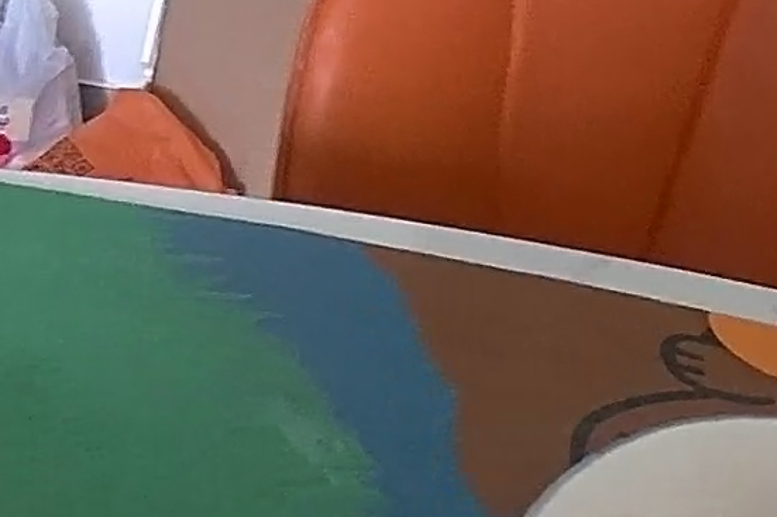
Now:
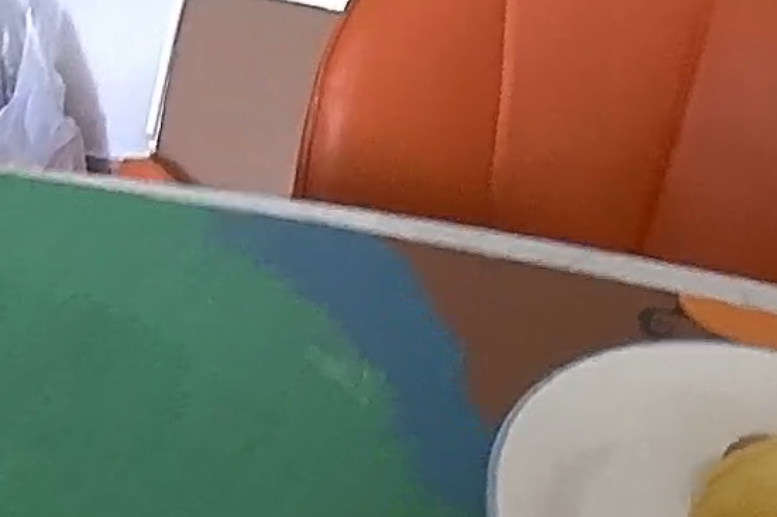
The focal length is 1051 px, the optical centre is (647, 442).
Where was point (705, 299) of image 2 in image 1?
[736, 319]
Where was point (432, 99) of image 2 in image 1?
[432, 59]
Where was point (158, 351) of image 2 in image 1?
[92, 414]
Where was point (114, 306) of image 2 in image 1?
[45, 352]
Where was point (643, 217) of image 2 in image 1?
[658, 205]
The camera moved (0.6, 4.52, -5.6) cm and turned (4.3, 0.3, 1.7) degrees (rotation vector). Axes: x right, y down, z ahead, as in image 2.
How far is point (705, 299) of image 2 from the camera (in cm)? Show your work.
In image 1: (736, 319)
Lens distortion: small
Without the rotation = (736, 319) rotated by (-4.3, -0.3, -1.7) degrees = (727, 396)
Shift in y = 396 - 299 = 97 px
Pixels from centre = 396 - 442 = -46 px
Depth = (focal length * move down - pixels from centre * move ahead) / shift = (1051 * 4.52 - (-46) * (-5.6)) / 97 = (4750.52 - 257.6) / 97 = 4492.92 / 97 = 46.3 cm
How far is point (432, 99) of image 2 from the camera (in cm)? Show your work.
In image 1: (432, 59)
Lens distortion: too large to triangulate
Depth ≈ 60.8 cm
